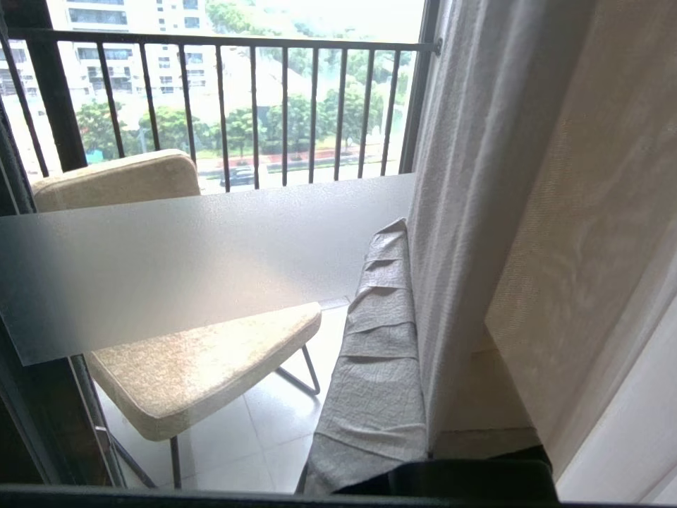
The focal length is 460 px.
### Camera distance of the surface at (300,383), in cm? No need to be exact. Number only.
169

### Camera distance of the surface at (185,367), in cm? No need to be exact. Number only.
123

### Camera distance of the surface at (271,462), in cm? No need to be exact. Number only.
144

